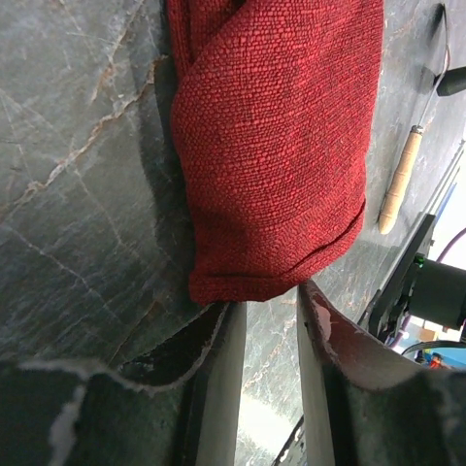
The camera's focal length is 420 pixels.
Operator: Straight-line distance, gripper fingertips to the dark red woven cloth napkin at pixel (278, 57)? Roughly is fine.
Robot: 8 centimetres
